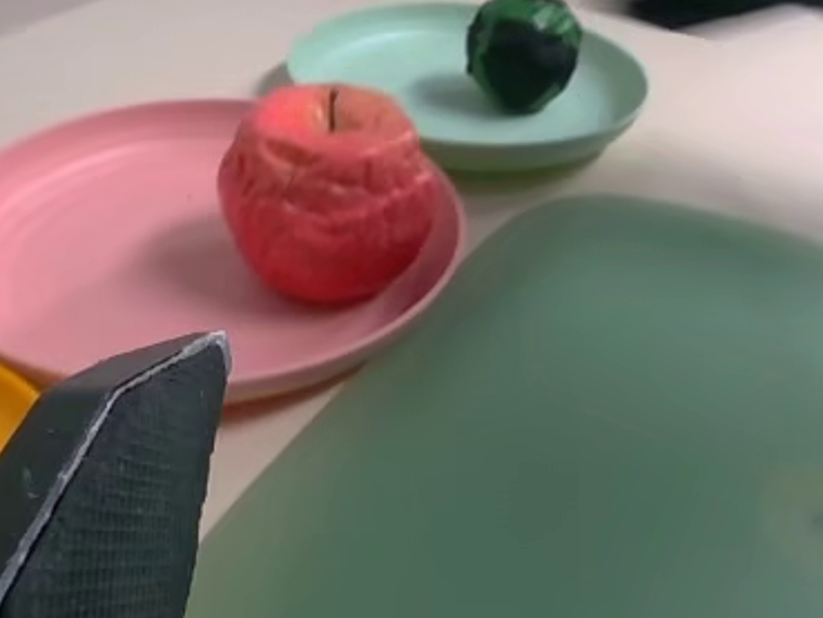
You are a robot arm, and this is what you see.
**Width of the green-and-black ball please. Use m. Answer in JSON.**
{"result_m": 0.058}

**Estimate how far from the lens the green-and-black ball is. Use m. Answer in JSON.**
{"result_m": 0.437}

